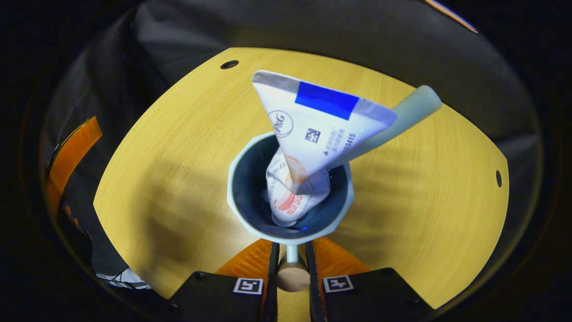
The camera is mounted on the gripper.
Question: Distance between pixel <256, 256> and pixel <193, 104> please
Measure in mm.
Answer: 341 mm

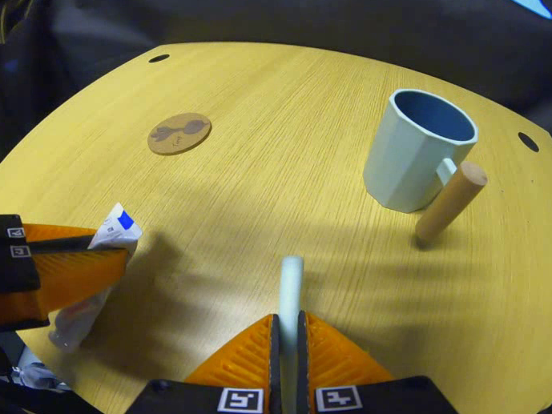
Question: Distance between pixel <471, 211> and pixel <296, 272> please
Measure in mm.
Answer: 216 mm

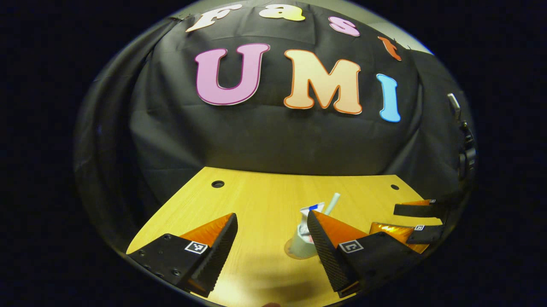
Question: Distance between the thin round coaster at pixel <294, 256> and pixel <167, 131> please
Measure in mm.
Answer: 752 mm

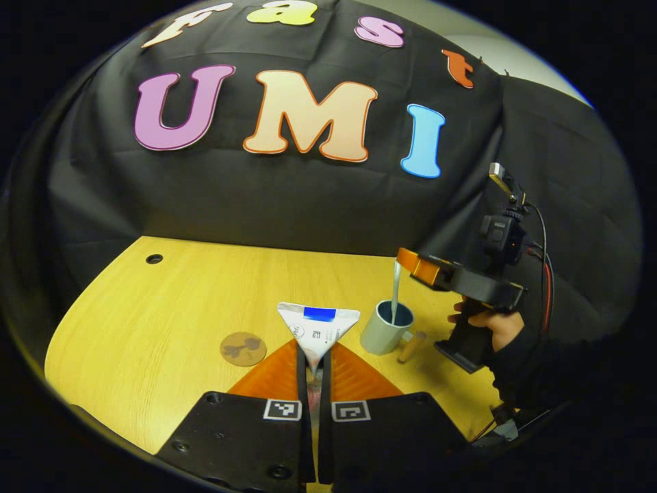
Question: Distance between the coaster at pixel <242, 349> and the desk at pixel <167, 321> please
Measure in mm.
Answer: 180 mm

